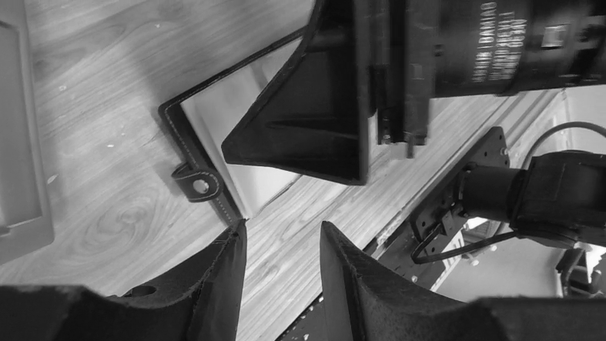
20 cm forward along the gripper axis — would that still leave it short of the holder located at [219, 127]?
nope

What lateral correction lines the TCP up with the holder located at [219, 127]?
Maybe 4.5 cm left.

